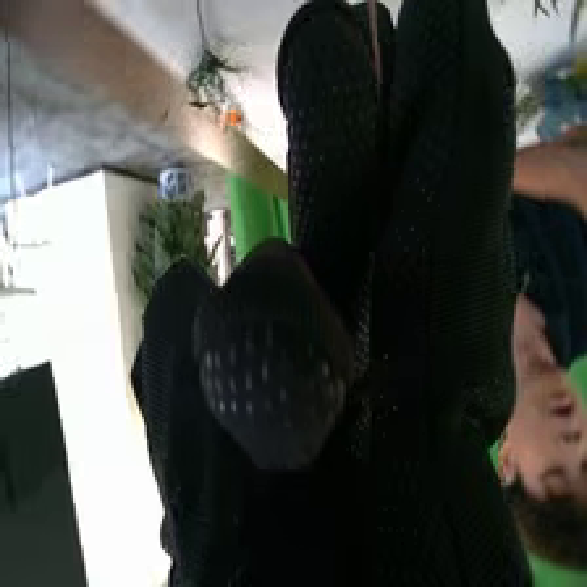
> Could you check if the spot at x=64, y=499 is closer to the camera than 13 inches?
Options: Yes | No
No
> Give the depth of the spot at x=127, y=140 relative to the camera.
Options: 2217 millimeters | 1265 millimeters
2217 millimeters
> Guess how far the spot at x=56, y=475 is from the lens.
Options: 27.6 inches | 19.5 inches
27.6 inches
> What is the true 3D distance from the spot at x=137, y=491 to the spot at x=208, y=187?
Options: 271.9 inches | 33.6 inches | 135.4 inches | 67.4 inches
67.4 inches
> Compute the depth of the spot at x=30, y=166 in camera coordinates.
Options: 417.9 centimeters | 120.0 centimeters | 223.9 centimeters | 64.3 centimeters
223.9 centimeters
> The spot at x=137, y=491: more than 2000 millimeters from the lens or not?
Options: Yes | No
Yes
